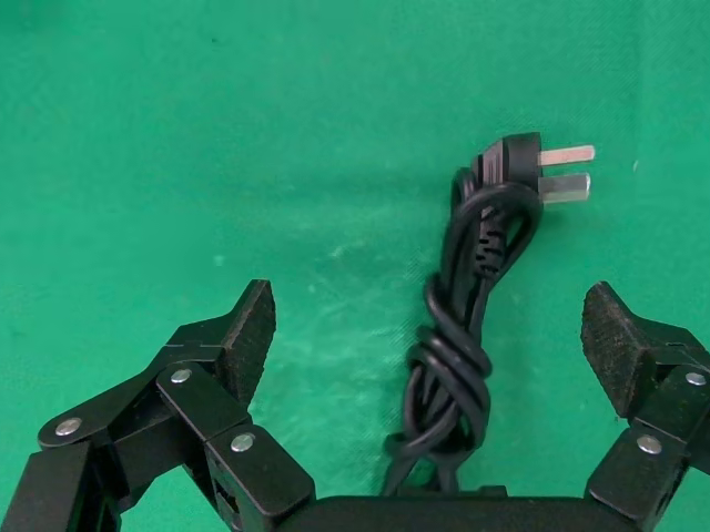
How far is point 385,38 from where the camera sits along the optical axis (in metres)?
0.211

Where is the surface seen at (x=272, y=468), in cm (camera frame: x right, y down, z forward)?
(-1.4, 3.4, 8.2)

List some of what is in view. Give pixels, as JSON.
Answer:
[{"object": "power cord", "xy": [462, 334]}]

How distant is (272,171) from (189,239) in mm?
49

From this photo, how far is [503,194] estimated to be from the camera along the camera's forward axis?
0.623ft

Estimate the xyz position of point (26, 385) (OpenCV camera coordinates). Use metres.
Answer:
(-0.152, 0.056, 0.237)

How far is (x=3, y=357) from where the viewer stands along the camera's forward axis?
23.6cm

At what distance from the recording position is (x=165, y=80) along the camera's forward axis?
0.220 meters

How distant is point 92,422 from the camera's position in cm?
9.8

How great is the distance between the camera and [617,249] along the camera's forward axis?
211 mm

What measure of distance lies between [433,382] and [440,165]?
96mm

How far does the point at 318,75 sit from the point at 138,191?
96mm

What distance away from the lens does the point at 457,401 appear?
0.198m

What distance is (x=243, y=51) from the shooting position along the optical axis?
0.216 meters

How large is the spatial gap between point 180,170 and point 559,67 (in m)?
0.174
